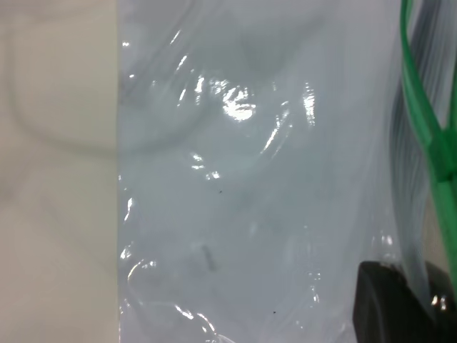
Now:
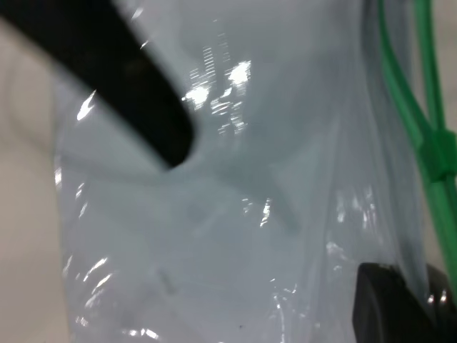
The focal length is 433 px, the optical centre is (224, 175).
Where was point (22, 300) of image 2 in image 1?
[61, 297]
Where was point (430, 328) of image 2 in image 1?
on the gripper
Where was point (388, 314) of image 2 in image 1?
on the gripper
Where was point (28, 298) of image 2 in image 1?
[67, 295]
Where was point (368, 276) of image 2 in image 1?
on the gripper
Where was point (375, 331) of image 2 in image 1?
on the gripper
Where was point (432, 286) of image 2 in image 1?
on the gripper
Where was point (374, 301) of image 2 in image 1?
on the gripper
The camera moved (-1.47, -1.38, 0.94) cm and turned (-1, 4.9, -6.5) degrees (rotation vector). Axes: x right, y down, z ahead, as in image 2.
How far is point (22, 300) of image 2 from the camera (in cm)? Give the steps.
In image 1: (61, 297)
Lens distortion: small
With the camera's turn undone = (61, 297) rotated by (1, -4.9, 6.5) degrees = (5, 271)
Parallax in y = 271 - 300 = -29 px
Pixels from centre = 271 - 175 = 96 px
Depth = (focal length * move down - pixels from centre * move ahead) / parallax = (433 * (-1.38) - 96 * 0.94) / (-29) = (-597.54 - 90.24) / (-29) = -687.78 / (-29) = 23.7 cm
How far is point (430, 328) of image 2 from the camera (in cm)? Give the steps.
In image 1: it moves with the camera, so can't triangulate
Depth: about 11.4 cm
